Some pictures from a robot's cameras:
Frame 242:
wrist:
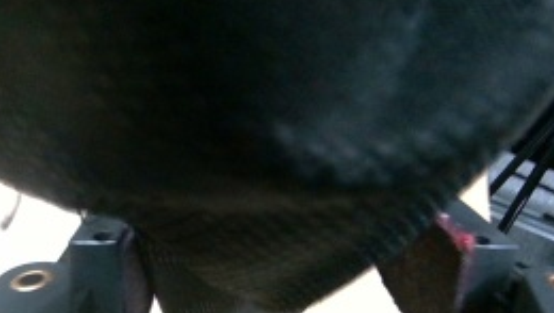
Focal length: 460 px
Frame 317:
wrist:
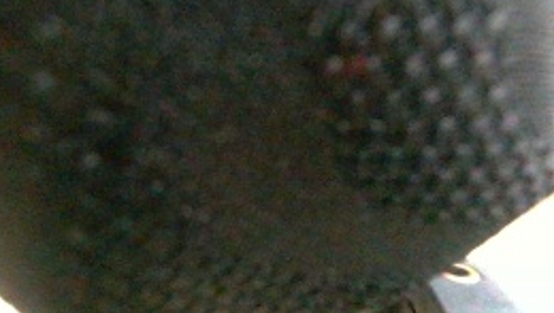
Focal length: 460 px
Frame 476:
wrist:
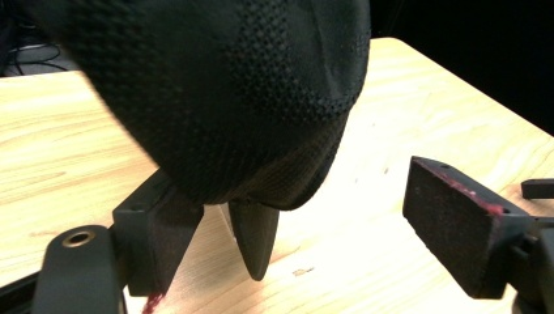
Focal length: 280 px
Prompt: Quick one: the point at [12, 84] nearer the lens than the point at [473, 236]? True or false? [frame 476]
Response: false

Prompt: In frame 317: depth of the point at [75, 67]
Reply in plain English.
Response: In camera coordinates, the point at [75, 67] has a depth of 1.5 inches.

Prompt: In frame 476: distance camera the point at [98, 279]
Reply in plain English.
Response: From the lens, the point at [98, 279] is about 2.1 inches away.

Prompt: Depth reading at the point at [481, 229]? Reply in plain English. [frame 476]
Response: The distance from the camera to the point at [481, 229] is 2.7 inches.

